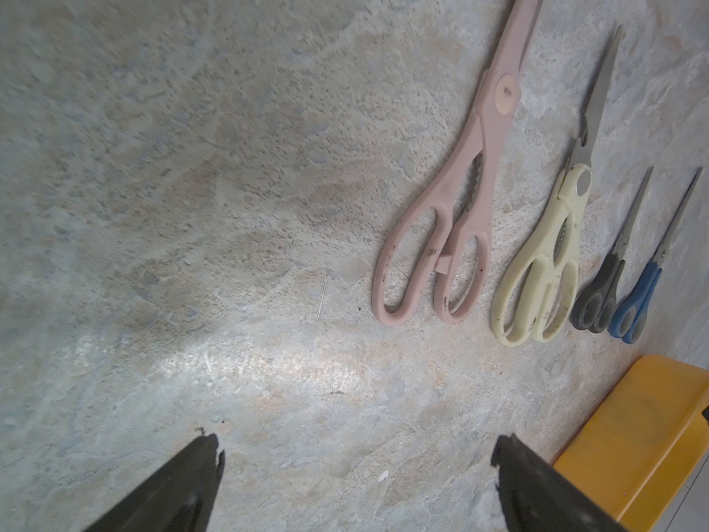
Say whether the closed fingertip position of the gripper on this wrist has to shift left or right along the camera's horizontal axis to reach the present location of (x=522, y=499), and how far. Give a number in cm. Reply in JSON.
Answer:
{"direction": "right", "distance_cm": 4.2}

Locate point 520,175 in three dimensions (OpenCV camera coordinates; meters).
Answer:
(0.101, -0.051, 0.181)

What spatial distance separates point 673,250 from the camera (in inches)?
12.31

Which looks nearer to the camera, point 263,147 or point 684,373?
point 263,147

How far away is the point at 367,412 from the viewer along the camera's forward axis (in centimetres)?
17.4

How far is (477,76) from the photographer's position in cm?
15.0

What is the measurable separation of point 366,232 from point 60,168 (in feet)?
0.358

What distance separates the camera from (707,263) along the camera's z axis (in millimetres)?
368

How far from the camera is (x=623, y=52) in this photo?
194 mm

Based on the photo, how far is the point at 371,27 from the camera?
123 millimetres

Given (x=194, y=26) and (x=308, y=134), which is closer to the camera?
(x=194, y=26)

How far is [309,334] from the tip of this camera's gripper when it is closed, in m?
0.061

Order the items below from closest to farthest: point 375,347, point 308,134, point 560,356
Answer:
point 308,134 → point 375,347 → point 560,356

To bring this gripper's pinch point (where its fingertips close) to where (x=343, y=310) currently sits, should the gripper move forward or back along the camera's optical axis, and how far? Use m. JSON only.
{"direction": "forward", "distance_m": 0.057}

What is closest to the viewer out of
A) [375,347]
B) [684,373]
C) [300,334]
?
[300,334]

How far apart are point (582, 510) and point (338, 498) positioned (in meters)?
0.162

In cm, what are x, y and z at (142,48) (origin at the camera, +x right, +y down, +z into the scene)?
(-6.5, -6.3, 9.6)

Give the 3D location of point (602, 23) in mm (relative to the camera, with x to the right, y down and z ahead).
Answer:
(146, -133, 179)

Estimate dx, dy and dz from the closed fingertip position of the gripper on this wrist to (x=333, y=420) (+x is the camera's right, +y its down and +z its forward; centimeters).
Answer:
(-1.3, 2.7, 7.1)

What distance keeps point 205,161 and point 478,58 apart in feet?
0.440

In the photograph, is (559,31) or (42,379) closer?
(42,379)

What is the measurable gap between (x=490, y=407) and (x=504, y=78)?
0.698ft

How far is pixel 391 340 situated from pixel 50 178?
15.1 cm

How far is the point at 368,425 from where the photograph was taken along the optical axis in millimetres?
177

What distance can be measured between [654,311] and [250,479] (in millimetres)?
443

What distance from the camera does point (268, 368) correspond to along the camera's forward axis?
0.139 m

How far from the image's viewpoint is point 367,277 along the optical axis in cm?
15.1
